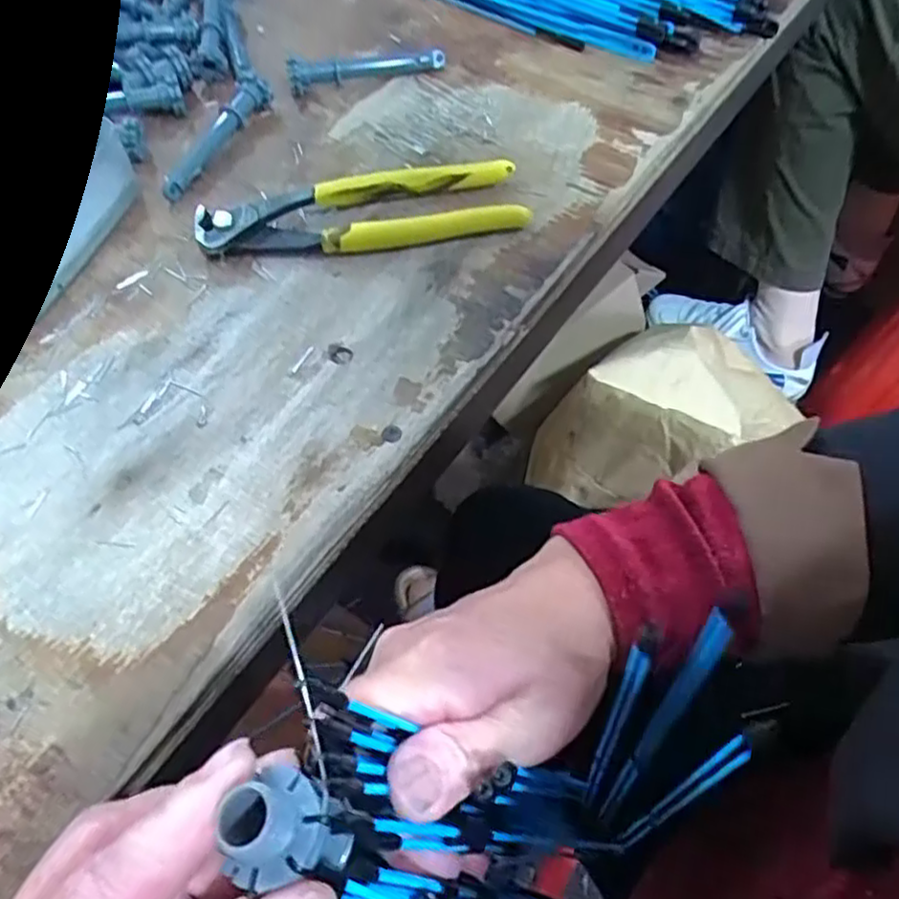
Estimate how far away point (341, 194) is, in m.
0.363
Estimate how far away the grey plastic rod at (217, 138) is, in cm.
39.4
